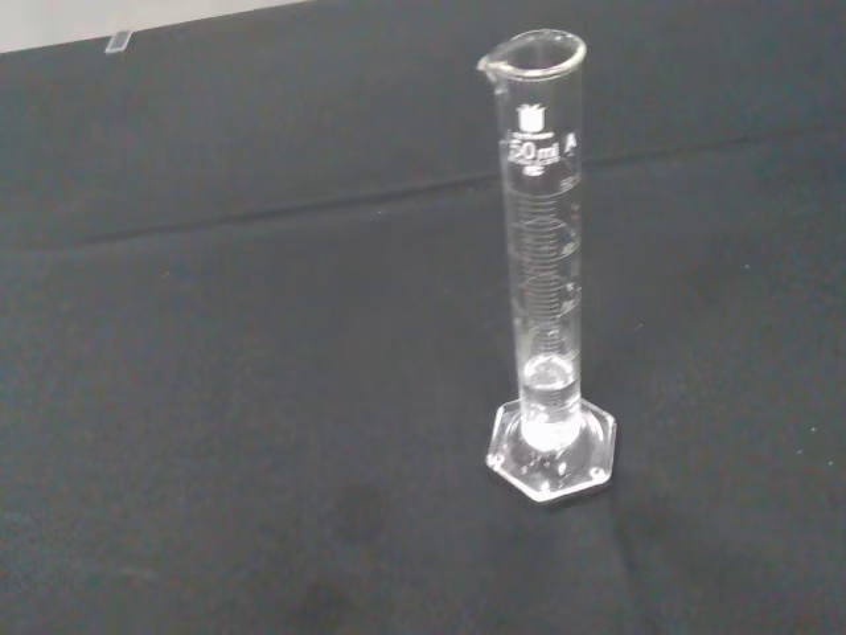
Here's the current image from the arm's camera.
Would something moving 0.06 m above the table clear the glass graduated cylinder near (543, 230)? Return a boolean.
false
